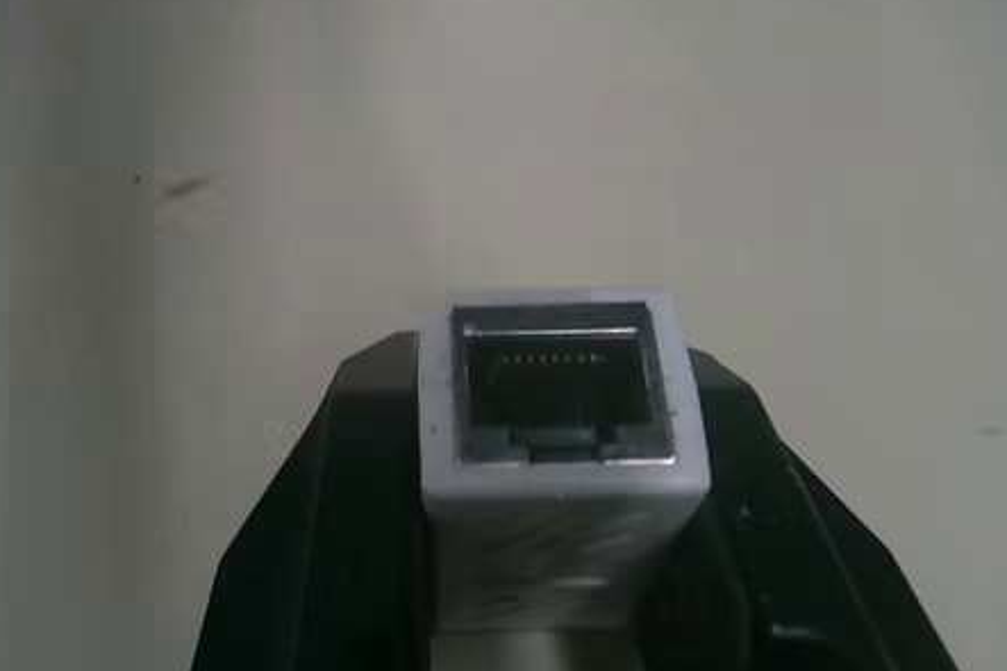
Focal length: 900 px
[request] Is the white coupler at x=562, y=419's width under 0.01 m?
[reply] nope
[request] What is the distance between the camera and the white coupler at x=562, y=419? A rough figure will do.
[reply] Around 0.07 m.
